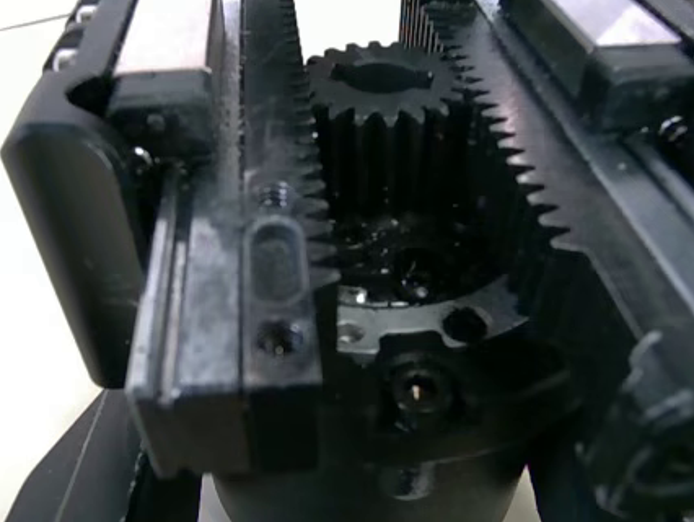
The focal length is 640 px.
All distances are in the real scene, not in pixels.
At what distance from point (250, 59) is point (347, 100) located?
0.01m

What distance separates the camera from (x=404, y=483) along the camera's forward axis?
0.216 ft

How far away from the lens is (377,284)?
6.7cm

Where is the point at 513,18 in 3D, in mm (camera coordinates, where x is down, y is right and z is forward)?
(-25, 17, 68)

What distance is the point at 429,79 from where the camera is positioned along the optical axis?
7.0 cm

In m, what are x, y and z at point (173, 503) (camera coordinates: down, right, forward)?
(0.027, -0.019, 0.070)

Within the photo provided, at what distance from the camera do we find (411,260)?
0.07 meters

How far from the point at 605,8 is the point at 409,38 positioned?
2.2cm

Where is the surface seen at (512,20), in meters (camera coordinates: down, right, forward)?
(-0.024, 0.017, 0.068)

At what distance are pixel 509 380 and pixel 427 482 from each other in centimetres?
1.6

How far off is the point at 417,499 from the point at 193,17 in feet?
0.18

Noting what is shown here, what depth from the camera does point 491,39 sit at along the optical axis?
6.7 cm

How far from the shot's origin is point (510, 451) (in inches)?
2.73

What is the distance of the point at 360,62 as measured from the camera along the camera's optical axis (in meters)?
0.07

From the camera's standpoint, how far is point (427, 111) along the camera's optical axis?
0.215 ft

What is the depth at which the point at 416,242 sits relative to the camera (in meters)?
0.07

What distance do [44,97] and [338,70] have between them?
0.104 ft
